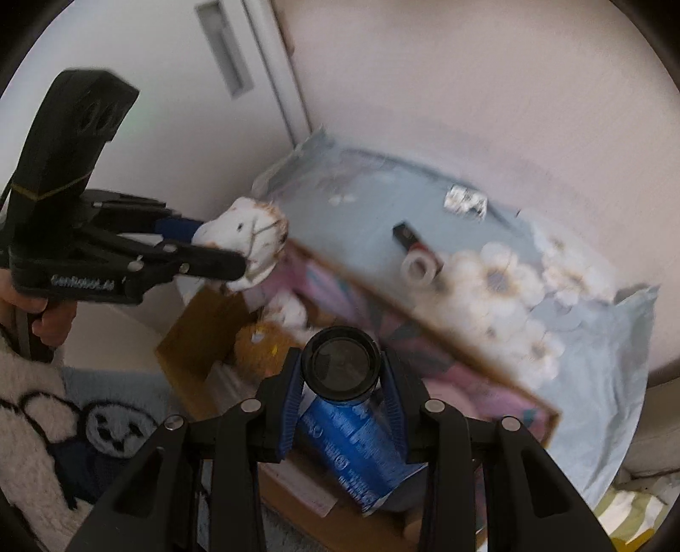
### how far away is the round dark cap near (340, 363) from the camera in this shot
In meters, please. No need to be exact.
Around 0.11 m.

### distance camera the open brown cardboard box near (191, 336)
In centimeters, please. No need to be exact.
That's 22 cm.

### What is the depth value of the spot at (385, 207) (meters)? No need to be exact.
Close to 0.36 m.

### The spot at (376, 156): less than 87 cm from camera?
Yes

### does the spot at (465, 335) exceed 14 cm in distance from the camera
Yes

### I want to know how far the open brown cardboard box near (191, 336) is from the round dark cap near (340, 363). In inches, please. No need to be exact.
Close to 7 in.

